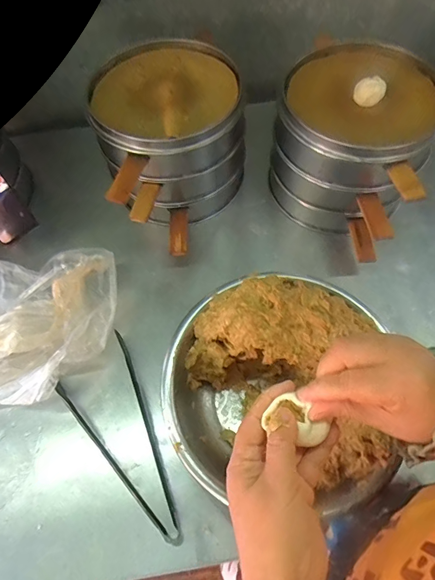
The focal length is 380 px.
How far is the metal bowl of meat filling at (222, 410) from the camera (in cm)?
47.8
